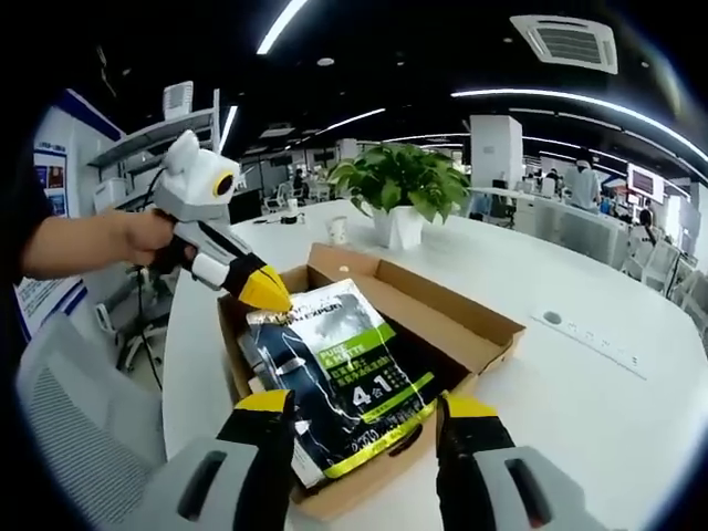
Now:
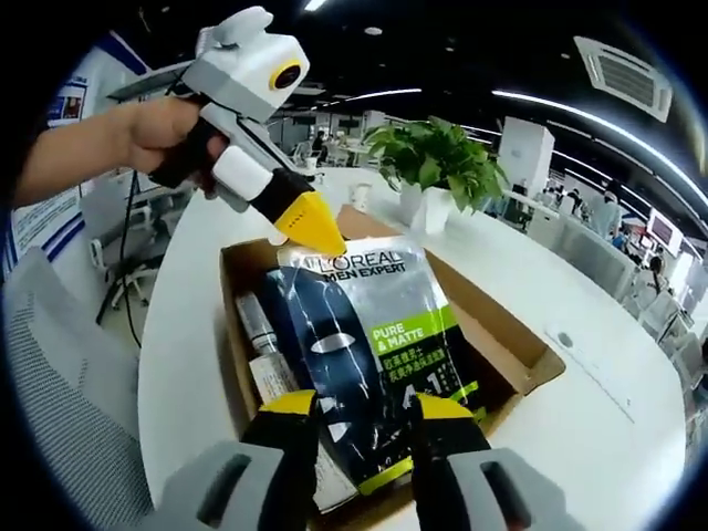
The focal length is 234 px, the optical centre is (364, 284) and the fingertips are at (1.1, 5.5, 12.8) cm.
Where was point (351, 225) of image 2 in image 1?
[323, 260]
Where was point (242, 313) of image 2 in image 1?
[243, 348]
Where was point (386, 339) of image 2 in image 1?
[332, 357]
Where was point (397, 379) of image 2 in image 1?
[345, 384]
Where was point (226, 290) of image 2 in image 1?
[225, 332]
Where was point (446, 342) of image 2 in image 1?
[388, 350]
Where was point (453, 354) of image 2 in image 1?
[396, 358]
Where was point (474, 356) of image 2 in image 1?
[429, 348]
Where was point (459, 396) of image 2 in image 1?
[411, 391]
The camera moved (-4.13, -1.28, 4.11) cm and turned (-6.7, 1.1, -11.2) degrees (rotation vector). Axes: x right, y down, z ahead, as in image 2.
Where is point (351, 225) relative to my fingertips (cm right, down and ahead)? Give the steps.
In image 1: (323, 260)
Lens distortion: small
With the camera's turn undone = (323, 260) rotated by (6.7, -1.1, 11.2) degrees = (326, 224)
Shift in x = 326 - 351 = -25 px
Pixels from centre = 326 - 364 = -38 px
Depth = (focal length × move right - pixels from centre × move ahead) / shift = (234 × (-4.13) - (-38) × 4.11) / (-25) = (-966.42 - (-156.18)) / (-25) = -810.24 / (-25) = 32.4 cm
Right of the camera ≈ -1.9 cm
Down from the camera ≈ -8.5 cm
Offset = (right, down, depth) - fingertips = (-1.9, -8.5, 32.4) - (1.1, 5.5, 12.8) = (-3.0, -14.0, 19.6) cm
Between the fingers? no
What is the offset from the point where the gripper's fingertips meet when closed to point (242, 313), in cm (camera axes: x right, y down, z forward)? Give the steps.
In image 1: (243, 348)
Lens distortion: too large to triangulate
Depth ≈ 23.5 cm
Right of the camera ≈ -13.6 cm
Down from the camera ≈ 3.2 cm
Offset = (right, down, depth) - fingertips = (-13.6, 3.2, 23.5) - (1.1, 5.5, 12.8) = (-14.7, -2.3, 10.7) cm
Between the fingers? no
